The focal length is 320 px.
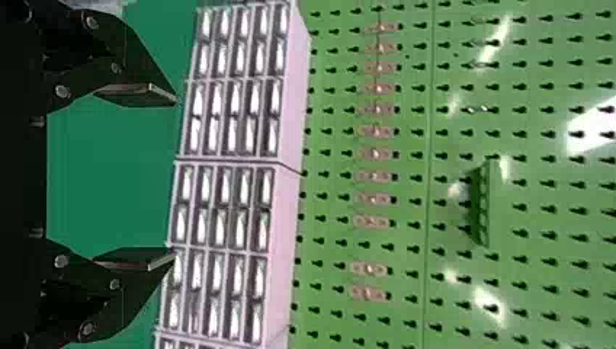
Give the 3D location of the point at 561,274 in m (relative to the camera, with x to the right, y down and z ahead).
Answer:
(0.473, 0.181, 0.582)

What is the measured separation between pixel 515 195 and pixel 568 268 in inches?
6.26

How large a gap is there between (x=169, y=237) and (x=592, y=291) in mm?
795

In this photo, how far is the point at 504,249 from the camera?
60.9 centimetres

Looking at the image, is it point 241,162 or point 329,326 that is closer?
point 241,162

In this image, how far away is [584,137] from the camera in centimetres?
60.4

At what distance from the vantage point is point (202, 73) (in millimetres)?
645

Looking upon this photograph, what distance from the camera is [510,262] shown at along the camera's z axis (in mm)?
604

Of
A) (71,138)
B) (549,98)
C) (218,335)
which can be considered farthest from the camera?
(549,98)

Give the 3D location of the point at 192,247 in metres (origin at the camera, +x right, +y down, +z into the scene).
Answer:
(-0.222, 0.134, 0.594)

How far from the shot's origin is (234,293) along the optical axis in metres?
0.56

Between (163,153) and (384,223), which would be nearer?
(163,153)

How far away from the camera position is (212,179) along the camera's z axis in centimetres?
60.2

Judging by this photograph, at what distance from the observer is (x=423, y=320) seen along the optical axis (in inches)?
24.67

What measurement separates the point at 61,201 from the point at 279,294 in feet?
1.29

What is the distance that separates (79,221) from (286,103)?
386 mm

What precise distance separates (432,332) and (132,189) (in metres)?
0.62

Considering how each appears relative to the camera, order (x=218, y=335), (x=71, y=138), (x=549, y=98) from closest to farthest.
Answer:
1. (x=71, y=138)
2. (x=218, y=335)
3. (x=549, y=98)

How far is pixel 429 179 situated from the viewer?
2.167ft

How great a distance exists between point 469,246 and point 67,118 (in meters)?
0.71

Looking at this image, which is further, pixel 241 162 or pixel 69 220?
pixel 241 162

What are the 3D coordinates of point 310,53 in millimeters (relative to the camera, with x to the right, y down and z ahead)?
(2, -299, 753)

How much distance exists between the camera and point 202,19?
653 millimetres
